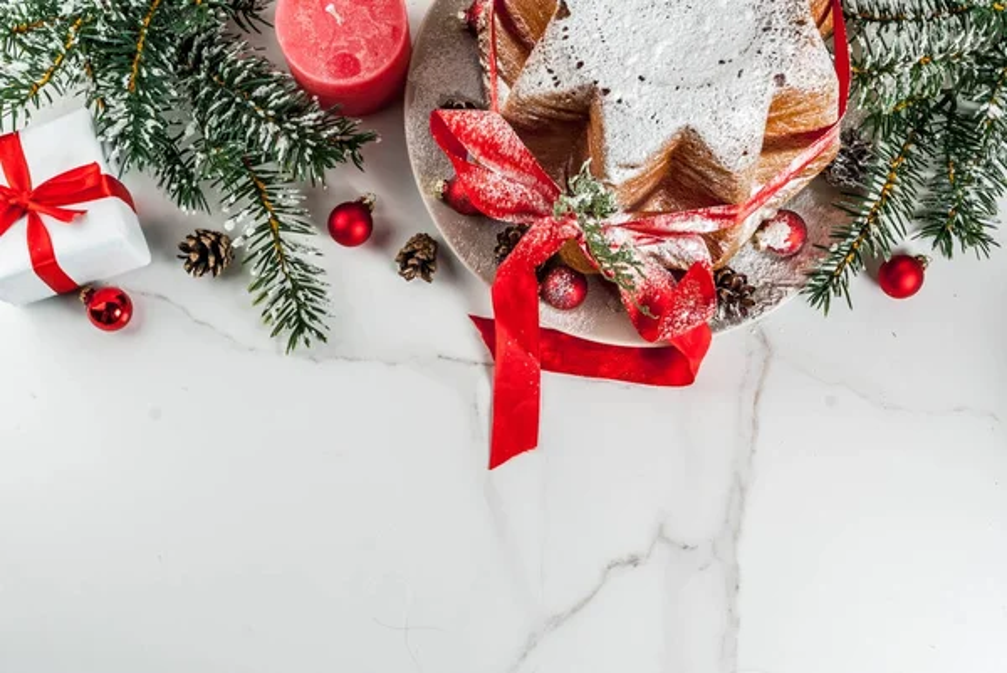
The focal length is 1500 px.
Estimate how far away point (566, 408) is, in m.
0.934
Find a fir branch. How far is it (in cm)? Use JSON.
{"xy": [876, 205], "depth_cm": 87.8}
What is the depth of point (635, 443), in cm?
93.3
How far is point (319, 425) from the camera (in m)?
0.933
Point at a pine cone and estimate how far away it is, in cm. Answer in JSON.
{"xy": [851, 161], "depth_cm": 88.8}
